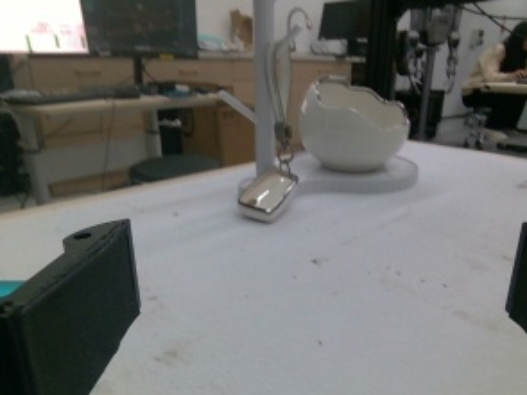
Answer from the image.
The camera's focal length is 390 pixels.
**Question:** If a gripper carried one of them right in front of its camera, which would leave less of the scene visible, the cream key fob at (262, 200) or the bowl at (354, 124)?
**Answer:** The bowl

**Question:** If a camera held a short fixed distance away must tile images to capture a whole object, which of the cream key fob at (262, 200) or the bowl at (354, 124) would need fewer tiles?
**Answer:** The cream key fob

